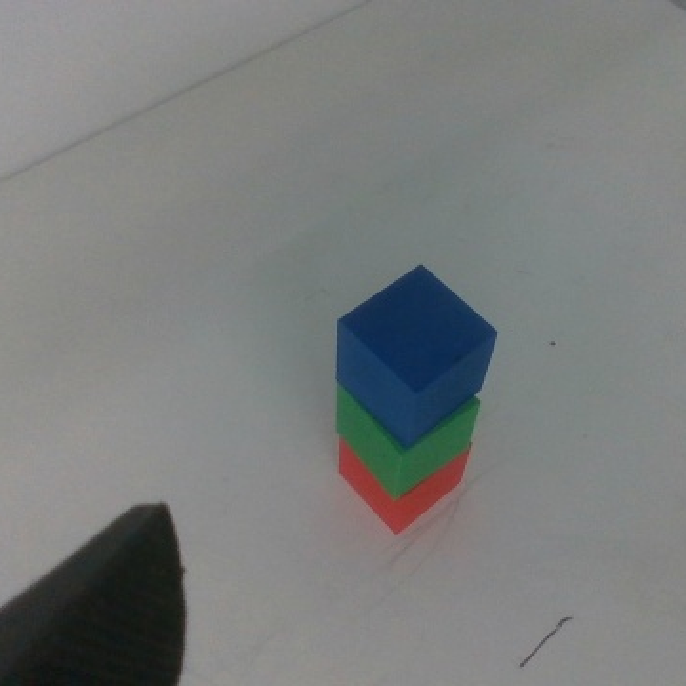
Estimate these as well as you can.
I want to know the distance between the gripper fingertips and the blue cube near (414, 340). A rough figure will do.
~9in

